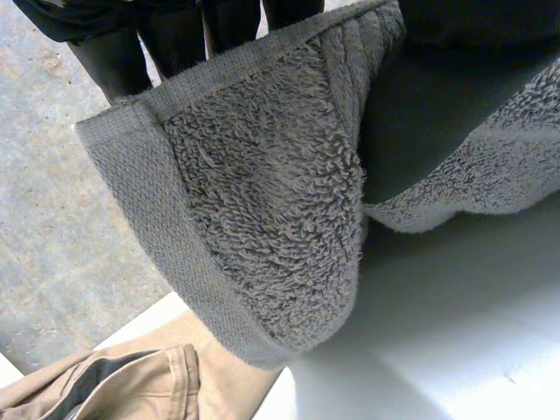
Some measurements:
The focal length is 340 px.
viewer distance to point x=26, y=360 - 21.4 inches.
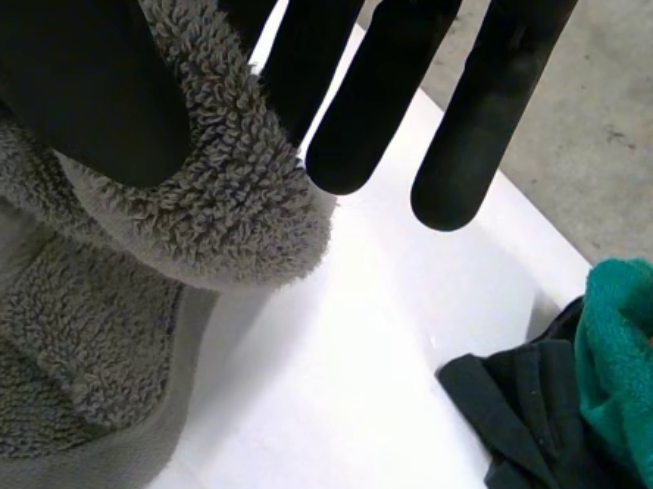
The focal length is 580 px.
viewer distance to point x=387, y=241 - 15.1 inches.
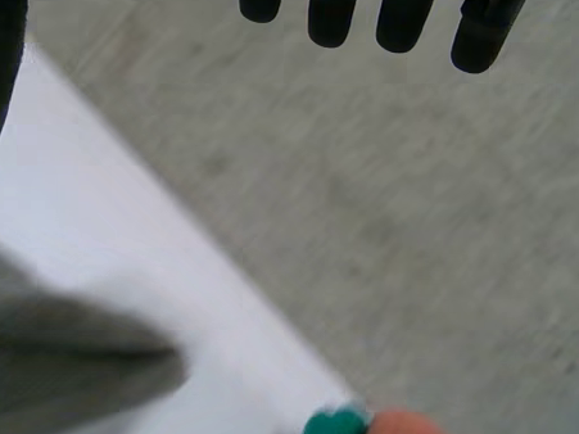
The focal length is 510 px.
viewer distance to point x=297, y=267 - 23.9 inches.
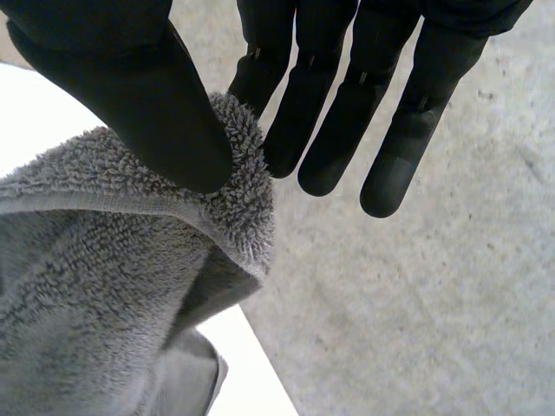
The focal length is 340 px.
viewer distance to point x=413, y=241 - 23.2 inches.
